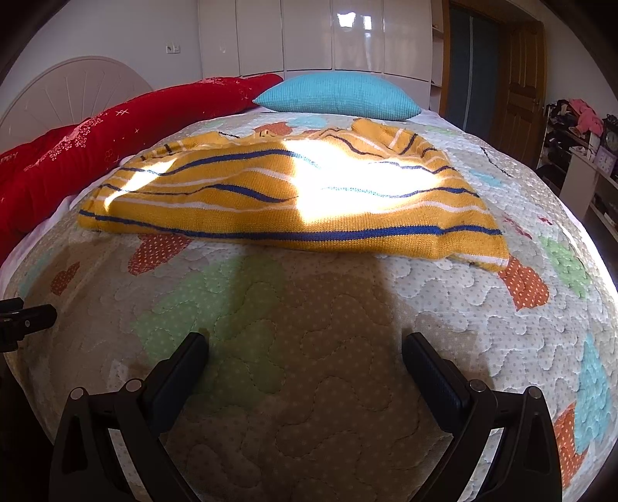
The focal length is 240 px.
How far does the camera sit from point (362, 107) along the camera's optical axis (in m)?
0.495

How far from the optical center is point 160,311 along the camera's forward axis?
0.120 meters

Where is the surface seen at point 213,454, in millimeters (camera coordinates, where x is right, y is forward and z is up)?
(-37, 68, -77)

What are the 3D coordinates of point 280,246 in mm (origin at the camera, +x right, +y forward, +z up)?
(-16, 147, 12)

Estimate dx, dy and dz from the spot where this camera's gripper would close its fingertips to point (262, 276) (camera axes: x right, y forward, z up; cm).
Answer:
(-2.6, 0.8, 3.1)

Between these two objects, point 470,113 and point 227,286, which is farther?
point 470,113

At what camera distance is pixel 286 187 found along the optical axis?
16.1 centimetres

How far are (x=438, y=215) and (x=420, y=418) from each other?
11.7 cm

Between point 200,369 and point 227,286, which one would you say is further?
point 227,286

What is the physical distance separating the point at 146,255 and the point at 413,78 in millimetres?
2305

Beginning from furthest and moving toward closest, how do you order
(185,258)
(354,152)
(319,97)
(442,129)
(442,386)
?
(319,97) > (442,129) > (354,152) > (185,258) > (442,386)

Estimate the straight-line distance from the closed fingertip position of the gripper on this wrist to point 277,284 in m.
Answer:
0.032

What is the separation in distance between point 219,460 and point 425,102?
241.3 cm

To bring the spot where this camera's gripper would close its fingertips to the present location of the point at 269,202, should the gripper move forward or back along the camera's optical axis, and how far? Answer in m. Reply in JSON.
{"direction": "forward", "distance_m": 0.025}

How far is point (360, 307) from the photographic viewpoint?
12.0cm

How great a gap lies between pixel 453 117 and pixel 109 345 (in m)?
3.460

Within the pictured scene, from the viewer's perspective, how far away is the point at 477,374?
0.086 metres

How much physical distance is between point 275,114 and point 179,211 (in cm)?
50.6

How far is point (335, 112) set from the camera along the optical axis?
0.526 meters

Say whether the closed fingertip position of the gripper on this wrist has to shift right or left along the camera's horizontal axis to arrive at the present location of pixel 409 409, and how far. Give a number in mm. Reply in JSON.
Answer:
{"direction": "right", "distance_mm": 43}

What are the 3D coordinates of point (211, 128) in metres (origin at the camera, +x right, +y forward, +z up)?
(-0.239, 0.496, 0.351)

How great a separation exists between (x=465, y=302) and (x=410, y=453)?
0.091 m

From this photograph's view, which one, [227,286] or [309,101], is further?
[309,101]

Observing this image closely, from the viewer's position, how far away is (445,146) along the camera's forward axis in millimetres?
344

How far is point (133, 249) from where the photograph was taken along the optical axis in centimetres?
16.8

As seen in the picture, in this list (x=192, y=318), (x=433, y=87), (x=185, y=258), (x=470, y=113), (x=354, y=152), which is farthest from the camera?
(x=470, y=113)

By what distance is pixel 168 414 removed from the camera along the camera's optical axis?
62 mm
